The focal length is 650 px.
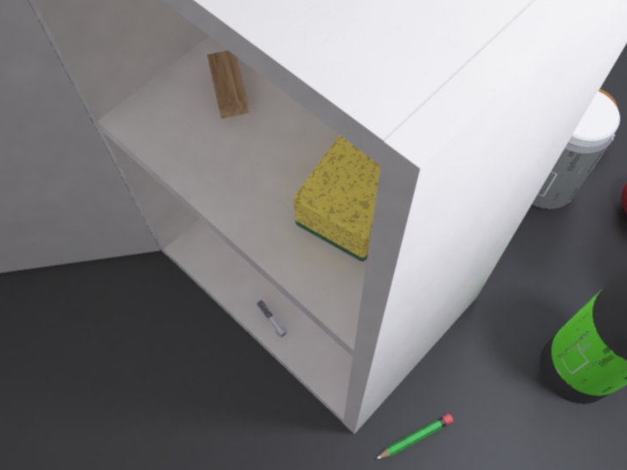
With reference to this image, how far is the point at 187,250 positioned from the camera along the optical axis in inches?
29.03

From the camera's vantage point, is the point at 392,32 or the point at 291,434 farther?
the point at 291,434

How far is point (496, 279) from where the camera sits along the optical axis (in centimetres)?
73.3

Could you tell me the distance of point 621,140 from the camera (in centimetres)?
81.3

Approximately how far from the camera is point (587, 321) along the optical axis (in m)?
0.566

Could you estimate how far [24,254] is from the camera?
2.331 feet

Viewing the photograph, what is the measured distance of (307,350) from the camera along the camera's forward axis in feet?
2.244

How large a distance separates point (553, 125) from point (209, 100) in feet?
0.912

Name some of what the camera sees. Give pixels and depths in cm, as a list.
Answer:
- block (228,84): 51.2 cm
- bolt (272,319): 68.9 cm
- pencil (416,436): 65.1 cm

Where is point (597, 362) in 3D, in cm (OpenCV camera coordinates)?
(24.7, 11.1, 57.1)

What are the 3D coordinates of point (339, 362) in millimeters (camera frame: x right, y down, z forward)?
(27, 132, 678)

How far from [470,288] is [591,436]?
0.683 feet

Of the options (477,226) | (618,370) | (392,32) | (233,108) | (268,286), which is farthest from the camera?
(268,286)

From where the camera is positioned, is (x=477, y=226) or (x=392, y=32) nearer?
(x=392, y=32)

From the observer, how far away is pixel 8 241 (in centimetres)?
68.0

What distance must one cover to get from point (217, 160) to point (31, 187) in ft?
0.693

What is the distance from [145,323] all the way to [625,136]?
62.2 centimetres

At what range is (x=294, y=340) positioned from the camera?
2.260ft
